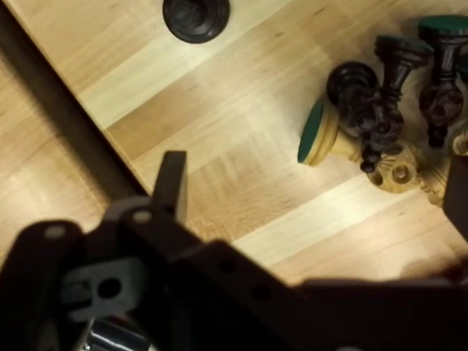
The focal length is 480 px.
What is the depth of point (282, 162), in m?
0.28
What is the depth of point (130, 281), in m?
0.11
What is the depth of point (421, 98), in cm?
24.5
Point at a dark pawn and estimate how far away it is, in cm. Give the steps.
Location: (448, 32)
Endpoints: (449, 15), (449, 124)
Apparent span = 124 - 15 = 109 px
True span ≈ 5.4 cm
Depth = focal length · true span / apparent span = 480 · 5.4 / 109 = 23.8 cm
